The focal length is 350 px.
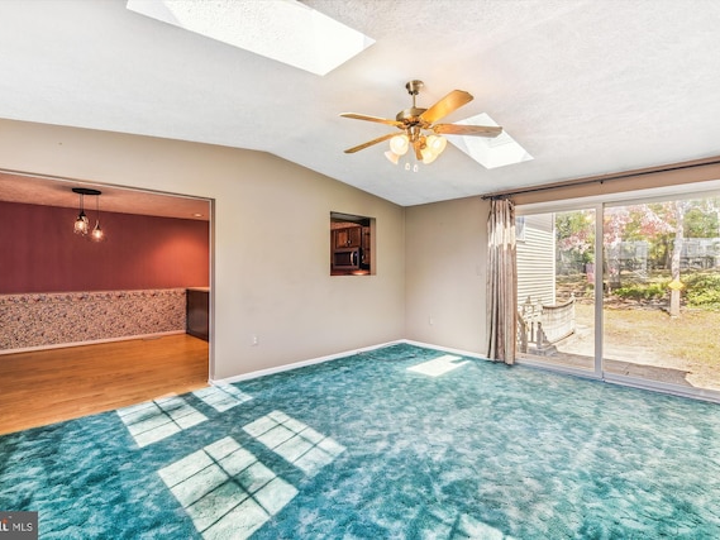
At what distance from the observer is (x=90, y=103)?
2.78 m

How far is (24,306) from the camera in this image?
564 cm

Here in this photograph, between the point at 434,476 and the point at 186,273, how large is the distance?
714 cm

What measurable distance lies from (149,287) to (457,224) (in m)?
6.26

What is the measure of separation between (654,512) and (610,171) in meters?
3.51

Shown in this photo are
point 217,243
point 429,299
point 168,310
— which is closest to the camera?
point 217,243

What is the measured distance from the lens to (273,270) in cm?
466

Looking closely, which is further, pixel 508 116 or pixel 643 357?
pixel 643 357

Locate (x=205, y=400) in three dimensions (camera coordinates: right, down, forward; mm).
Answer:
(-1621, 1366, 3641)

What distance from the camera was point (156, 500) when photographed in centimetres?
204

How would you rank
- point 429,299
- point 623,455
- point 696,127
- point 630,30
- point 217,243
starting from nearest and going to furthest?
1. point 630,30
2. point 623,455
3. point 696,127
4. point 217,243
5. point 429,299

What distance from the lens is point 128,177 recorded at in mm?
3529

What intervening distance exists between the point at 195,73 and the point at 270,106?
749 mm

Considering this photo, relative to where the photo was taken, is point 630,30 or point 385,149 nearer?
point 630,30

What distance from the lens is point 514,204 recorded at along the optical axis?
503cm

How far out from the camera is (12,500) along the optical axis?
79.4 inches

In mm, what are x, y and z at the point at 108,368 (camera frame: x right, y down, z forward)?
(-3458, 1354, 4748)

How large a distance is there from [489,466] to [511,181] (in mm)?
3566

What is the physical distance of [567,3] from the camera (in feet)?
6.26

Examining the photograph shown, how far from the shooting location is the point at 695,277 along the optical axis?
3899 mm

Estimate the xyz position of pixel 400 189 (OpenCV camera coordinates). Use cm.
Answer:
(63, -126, 546)

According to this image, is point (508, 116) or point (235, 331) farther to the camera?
point (235, 331)

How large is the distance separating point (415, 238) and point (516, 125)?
3.09 m
